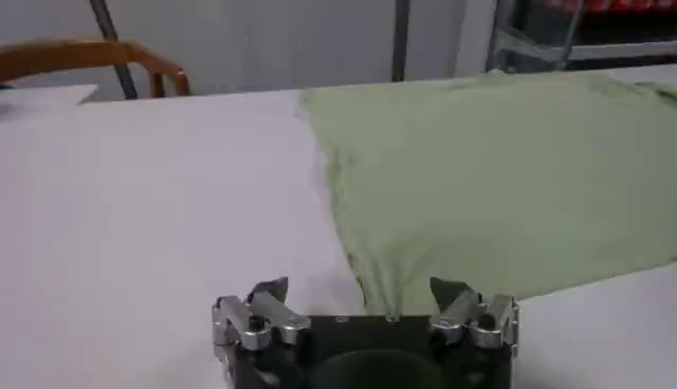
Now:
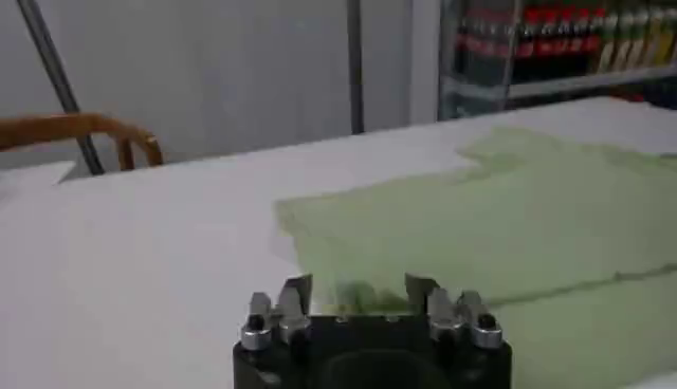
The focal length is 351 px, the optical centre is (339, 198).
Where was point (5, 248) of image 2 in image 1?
[20, 163]
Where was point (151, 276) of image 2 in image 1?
[147, 205]
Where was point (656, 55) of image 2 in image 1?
out of view
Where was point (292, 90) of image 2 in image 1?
[331, 34]
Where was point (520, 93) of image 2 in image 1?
[583, 56]
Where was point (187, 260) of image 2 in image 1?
[185, 193]
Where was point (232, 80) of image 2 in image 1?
[269, 18]
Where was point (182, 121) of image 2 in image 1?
[217, 58]
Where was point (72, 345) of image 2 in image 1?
[61, 260]
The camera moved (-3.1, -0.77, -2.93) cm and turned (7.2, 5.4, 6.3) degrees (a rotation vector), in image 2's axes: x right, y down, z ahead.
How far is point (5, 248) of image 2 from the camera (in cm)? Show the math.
Same point in image 1: (20, 163)
Lens distortion: small
Corrected for the turn = (20, 163) rotated by (-7.2, -5.4, -6.3) degrees = (-47, 247)
Parallax in x = -47 − 5 = -52 px
Pixels from centre = -47 − 339 = -386 px
Depth = (focal length × move right − pixels from centre × move ahead) ÷ parallax = (351 × (-3.1) − (-386) × (-2.93)) ÷ (-52) = (-1088.1 − 1130.98) ÷ (-52) = -2219.08 ÷ (-52) = 42.7 cm
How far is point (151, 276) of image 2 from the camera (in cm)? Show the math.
Same point in image 1: (147, 205)
Lens distortion: small
Corrected for the turn = (147, 205) rotated by (-7.2, -5.4, -6.3) degrees = (103, 276)
Parallax in x = 103 − 151 = -48 px
Pixels from centre = 103 − 339 = -236 px
Depth = (focal length × move right − pixels from centre × move ahead) ÷ parallax = (351 × (-3.1) − (-236) × (-2.93)) ÷ (-48) = (-1088.1 − 691.48) ÷ (-48) = -1779.58 ÷ (-48) = 37.1 cm
